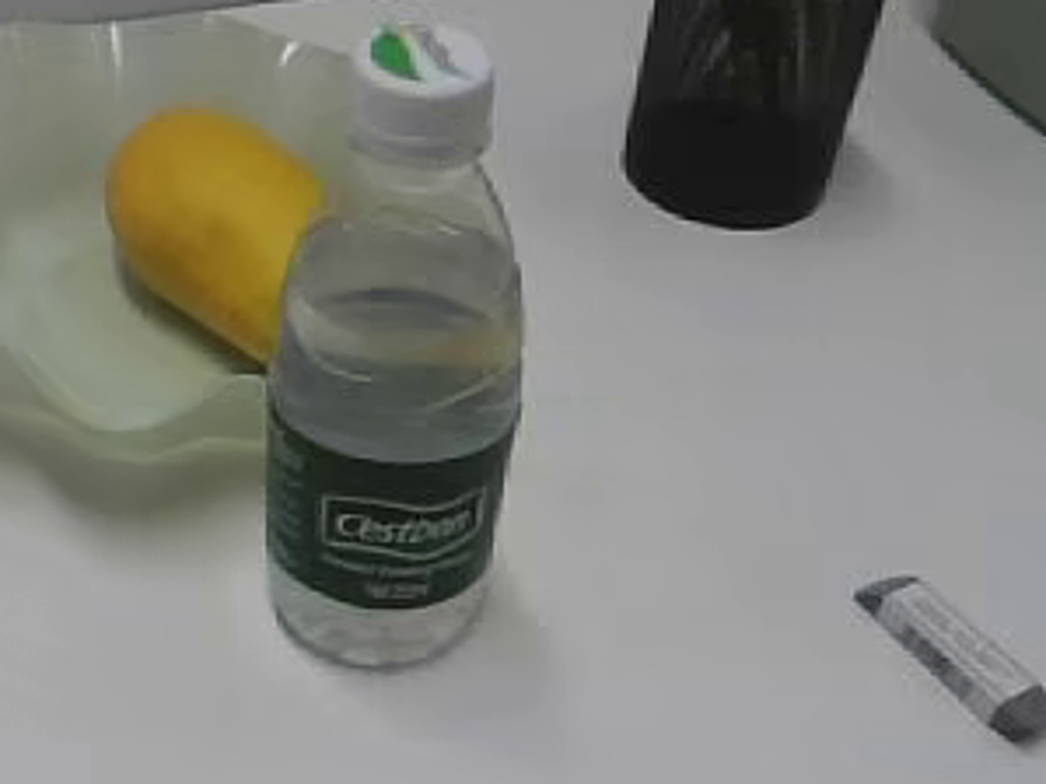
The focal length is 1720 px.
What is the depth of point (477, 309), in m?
0.394
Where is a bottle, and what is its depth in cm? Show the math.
Location: (404, 313)
Endpoints: (282, 343), (520, 349)
Size in pixels = √((520 − 282)² + (349 − 343)²) = 238 px
Actual size ≈ 5.6 cm
Depth = focal length × actual size ÷ size in pixels = 1720 × 5.6 ÷ 238 = 40.5 cm
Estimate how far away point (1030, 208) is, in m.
0.645
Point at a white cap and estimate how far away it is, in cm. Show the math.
Location: (421, 71)
Endpoints: (355, 92), (491, 92)
Size in pixels = 491 − 355 = 136 px
Actual size ≈ 2.9 cm
Depth = focal length × actual size ÷ size in pixels = 1720 × 2.9 ÷ 136 = 36.7 cm
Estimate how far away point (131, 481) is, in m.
0.517
